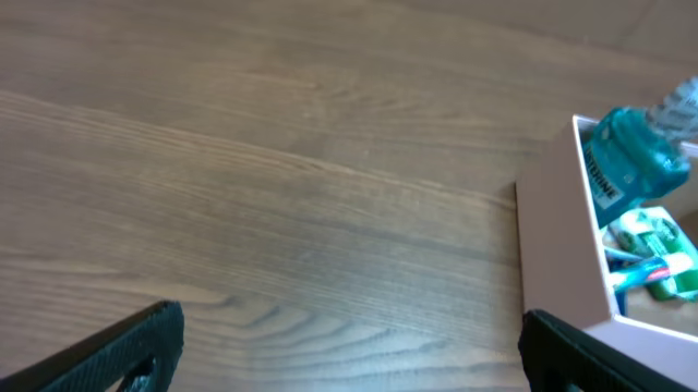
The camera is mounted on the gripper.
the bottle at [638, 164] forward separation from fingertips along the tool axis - 18cm.
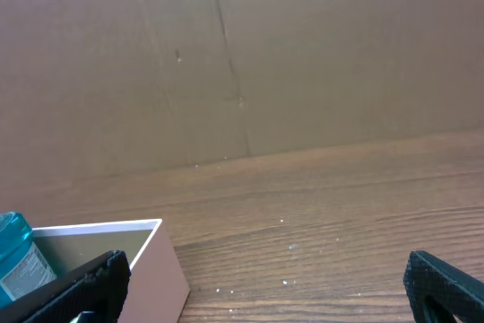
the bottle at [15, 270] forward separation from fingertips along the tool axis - 13cm.
